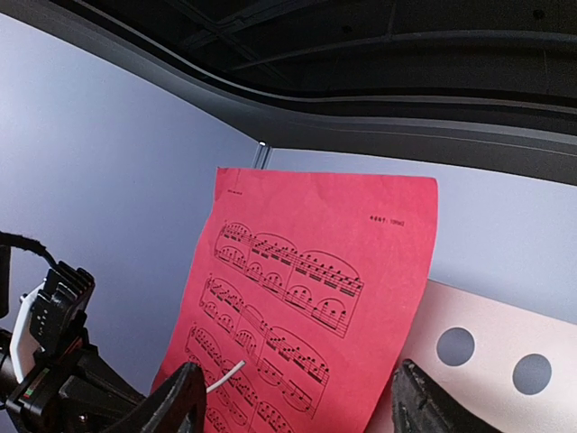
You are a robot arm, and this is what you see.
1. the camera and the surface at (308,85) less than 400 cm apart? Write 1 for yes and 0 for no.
1
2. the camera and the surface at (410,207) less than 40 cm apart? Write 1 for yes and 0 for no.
1
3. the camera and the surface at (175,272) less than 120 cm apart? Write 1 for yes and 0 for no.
1
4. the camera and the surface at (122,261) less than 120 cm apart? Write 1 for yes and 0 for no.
1
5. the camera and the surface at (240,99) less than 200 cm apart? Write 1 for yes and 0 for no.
0
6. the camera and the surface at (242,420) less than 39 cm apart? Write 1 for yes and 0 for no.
1
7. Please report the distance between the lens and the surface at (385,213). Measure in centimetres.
around 17.4 cm
